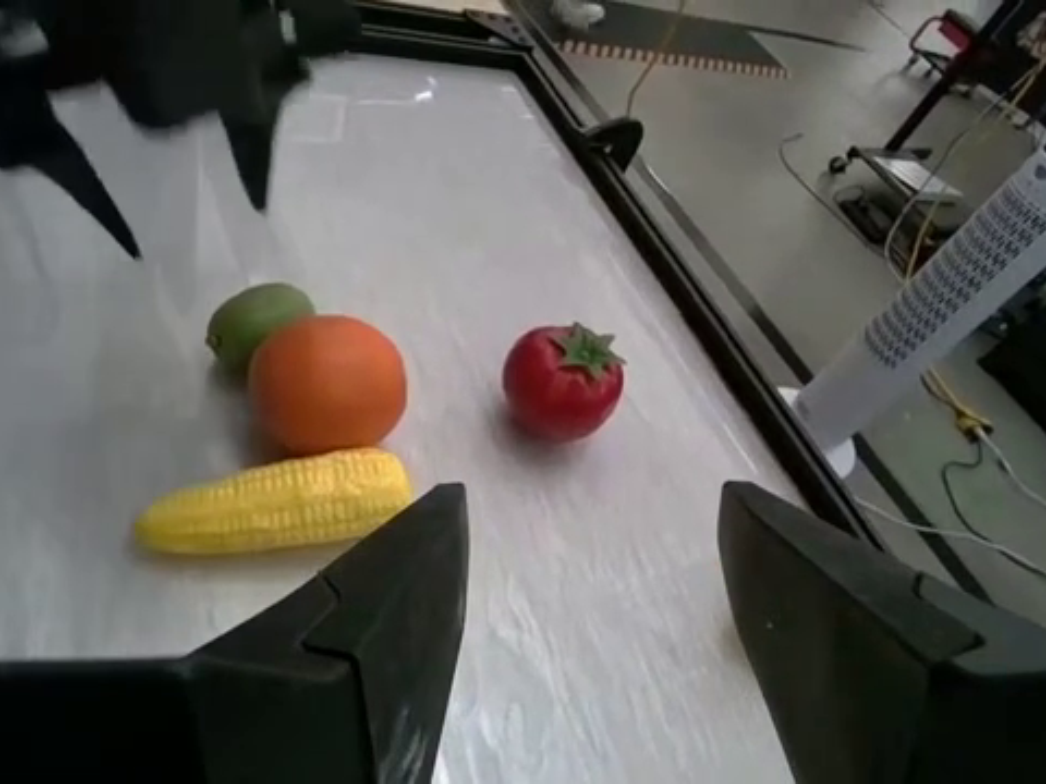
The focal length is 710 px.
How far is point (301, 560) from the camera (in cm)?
34.5
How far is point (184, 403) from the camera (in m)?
0.38
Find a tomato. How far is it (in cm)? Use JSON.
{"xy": [565, 373], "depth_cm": 40.0}
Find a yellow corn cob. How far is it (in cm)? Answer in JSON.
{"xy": [312, 499], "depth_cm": 31.6}
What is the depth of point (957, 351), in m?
2.54
